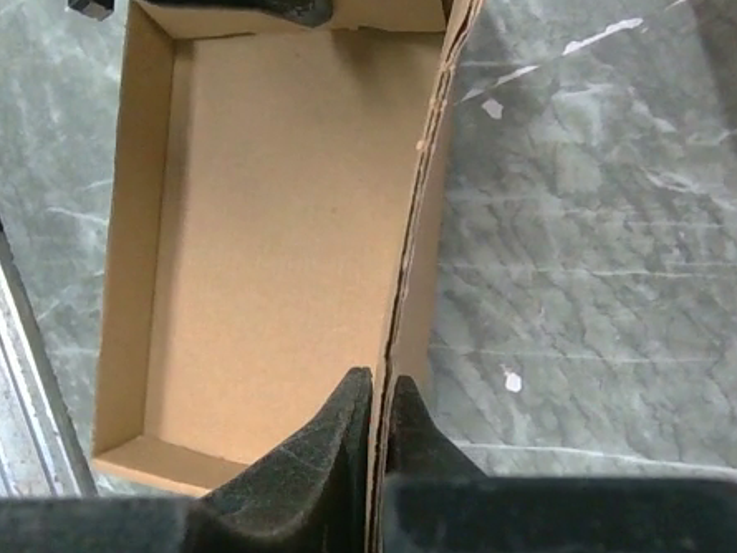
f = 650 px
Is it the case that the spot at pixel 678,67 is closer to the camera than the spot at pixel 245,60? Reply YES or NO. Answer: YES
Find the depth of the open tray near 279,197. Use millimeters. Answer: That's 281 mm.
Quick one: the spot at pixel 653,148 or the spot at pixel 207,404, which is farther out from the camera? Answer: That's the spot at pixel 207,404.
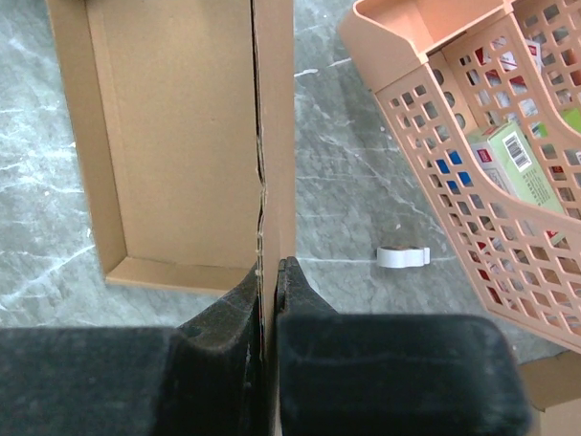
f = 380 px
Is it the case that the paper box near 172,133 is closer to the camera than the spot at pixel 402,258? Reply YES or NO. Answer: YES
Find the depth of the spot at pixel 396,334. Use millimeters. Answer: That's 33 mm.
Quick one: the spot at pixel 368,48 or the spot at pixel 202,420, which is farther out from the camera? Answer: That's the spot at pixel 368,48.
